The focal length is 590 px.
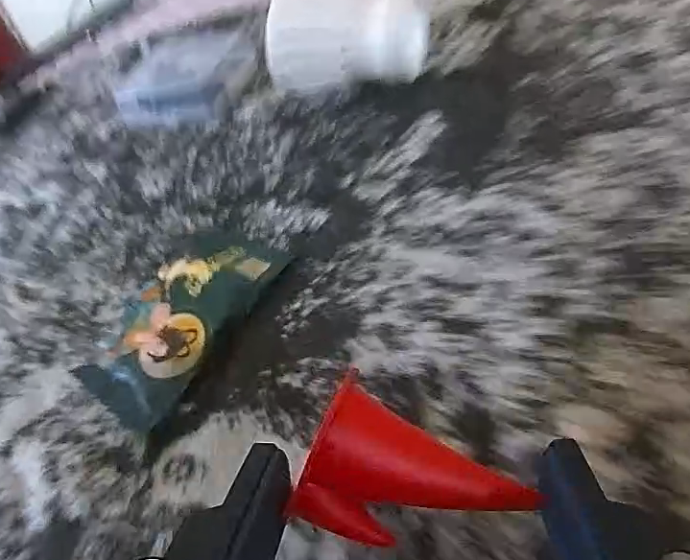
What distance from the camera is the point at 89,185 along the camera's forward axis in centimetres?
30.7

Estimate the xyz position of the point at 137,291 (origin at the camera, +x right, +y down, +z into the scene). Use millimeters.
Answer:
(-88, 4, 240)

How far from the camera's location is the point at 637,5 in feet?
0.824

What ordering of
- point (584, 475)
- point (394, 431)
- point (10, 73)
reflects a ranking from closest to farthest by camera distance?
point (584, 475) < point (394, 431) < point (10, 73)

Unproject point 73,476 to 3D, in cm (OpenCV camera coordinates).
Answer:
(-10.2, 7.0, 19.2)

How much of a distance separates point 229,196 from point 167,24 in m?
0.263

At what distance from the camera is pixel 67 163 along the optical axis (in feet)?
1.106

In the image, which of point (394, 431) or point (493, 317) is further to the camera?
point (493, 317)

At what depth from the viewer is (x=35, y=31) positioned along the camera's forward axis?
74.8 cm

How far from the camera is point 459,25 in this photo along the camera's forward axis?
283 mm

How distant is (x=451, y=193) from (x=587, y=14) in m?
0.138

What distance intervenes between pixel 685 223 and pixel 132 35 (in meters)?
0.447

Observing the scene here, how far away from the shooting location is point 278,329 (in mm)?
201

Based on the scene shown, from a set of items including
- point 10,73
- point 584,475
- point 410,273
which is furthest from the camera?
point 10,73

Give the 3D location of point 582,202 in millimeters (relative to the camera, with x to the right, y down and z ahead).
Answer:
(81, -27, 190)

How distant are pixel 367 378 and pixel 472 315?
0.123 feet

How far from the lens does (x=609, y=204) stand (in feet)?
0.609

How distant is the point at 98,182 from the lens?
0.305 m

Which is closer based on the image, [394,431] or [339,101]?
[394,431]

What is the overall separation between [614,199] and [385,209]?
0.083 metres

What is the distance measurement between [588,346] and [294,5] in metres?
0.189

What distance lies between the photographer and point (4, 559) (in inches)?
7.09

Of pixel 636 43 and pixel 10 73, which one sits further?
pixel 10 73
